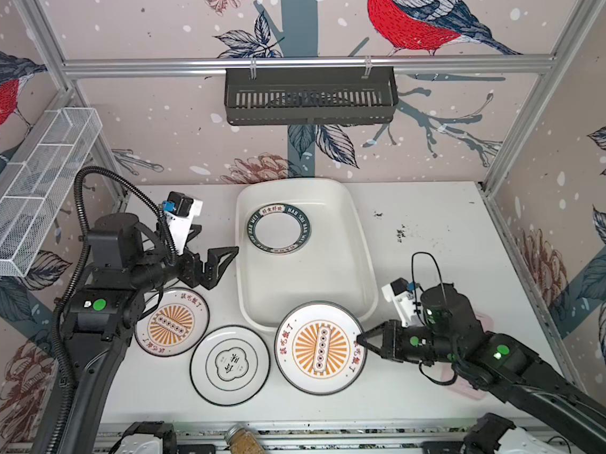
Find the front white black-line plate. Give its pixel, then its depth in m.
(230, 365), 0.871 m
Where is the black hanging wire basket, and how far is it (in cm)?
(367, 94), 96.1 cm
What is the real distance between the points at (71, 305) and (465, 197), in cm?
112.4
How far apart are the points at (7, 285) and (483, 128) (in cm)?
123.8
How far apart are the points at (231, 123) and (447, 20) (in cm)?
55.4
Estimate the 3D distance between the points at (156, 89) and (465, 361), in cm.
93.6
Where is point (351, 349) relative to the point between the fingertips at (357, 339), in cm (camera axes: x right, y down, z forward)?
-1.2, 1.8, -0.4
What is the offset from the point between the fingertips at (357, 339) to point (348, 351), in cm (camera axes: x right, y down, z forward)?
-1.9, 2.2, -0.6
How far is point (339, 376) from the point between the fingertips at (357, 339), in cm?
7.8
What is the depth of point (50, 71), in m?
0.929
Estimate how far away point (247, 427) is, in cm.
81.7
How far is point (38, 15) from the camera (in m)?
0.841
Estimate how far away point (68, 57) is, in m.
0.938
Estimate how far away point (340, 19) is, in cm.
89.8
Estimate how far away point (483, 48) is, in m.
0.934
